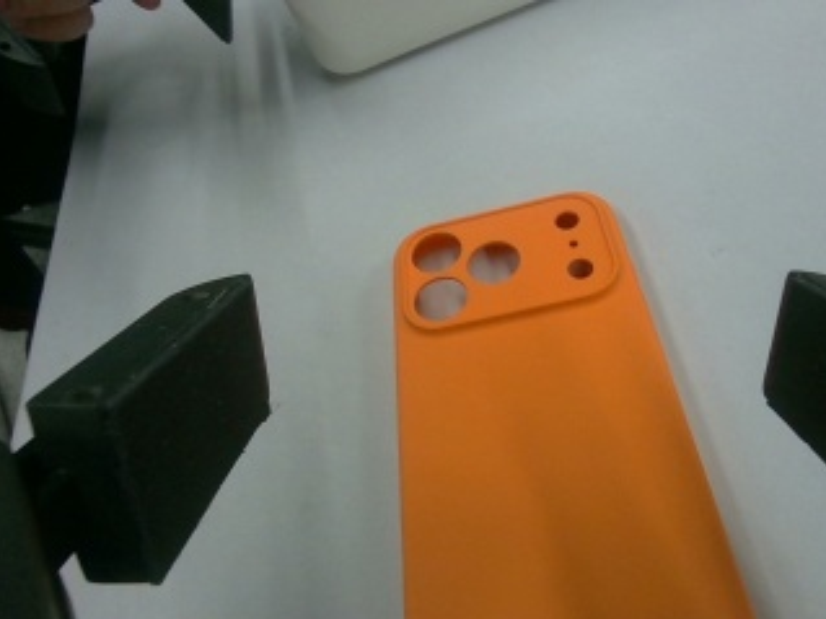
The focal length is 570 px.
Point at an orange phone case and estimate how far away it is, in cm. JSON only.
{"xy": [563, 519], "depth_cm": 13.1}
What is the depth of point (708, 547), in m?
0.121
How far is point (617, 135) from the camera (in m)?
0.216
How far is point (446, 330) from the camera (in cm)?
16.7
